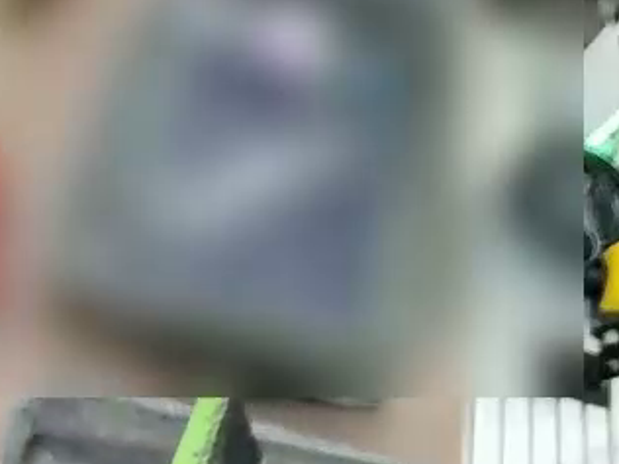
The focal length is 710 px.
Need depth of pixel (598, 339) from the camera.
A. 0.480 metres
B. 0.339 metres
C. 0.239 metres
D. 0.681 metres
D

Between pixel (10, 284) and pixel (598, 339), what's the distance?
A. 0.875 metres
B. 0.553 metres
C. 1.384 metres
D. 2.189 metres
B

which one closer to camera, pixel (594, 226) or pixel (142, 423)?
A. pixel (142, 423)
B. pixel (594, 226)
A

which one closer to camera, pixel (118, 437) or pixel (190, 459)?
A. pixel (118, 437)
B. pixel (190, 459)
B

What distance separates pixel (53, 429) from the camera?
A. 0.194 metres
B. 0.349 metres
B

